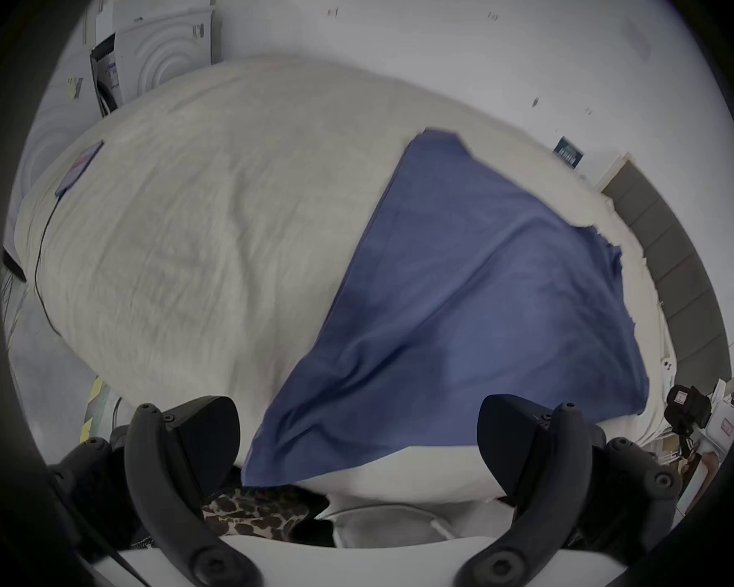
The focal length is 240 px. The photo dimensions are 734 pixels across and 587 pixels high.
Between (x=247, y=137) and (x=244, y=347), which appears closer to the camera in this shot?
(x=244, y=347)

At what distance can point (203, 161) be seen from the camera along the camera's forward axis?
8.55 inches

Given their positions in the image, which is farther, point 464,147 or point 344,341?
point 464,147

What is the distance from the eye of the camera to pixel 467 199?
0.289 meters

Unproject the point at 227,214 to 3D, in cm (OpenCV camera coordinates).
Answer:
(-13.3, -7.5, 19.1)

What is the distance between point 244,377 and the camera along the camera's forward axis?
0.461 feet

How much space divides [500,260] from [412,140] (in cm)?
23.7

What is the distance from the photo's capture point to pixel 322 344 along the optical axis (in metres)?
0.161

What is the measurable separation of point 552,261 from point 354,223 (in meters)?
0.308

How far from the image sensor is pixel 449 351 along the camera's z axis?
0.609 ft

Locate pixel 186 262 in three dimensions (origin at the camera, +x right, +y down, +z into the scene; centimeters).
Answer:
(-15.5, -2.5, 16.2)

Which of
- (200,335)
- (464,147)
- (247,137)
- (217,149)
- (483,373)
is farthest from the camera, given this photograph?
(464,147)

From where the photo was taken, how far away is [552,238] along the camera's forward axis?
320 millimetres

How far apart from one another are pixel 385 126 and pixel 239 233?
31.3cm

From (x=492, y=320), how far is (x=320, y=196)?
0.707ft

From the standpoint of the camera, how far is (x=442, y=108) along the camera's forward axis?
51.2cm

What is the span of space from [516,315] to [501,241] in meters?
0.102

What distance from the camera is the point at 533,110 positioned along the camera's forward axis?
670 mm

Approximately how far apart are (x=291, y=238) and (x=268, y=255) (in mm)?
27

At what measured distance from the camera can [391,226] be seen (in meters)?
0.229

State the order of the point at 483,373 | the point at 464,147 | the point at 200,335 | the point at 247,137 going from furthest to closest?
the point at 464,147, the point at 247,137, the point at 483,373, the point at 200,335

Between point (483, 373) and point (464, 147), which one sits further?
point (464, 147)

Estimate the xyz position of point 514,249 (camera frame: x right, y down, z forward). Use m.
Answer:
(0.196, -0.057, 0.270)
